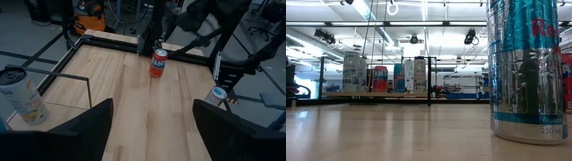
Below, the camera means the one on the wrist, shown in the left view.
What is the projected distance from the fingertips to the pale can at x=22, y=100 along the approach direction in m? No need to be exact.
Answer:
about 0.19 metres
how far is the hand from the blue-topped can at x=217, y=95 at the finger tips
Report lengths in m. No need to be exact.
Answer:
about 0.42 metres
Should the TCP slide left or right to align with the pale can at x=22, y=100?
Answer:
left
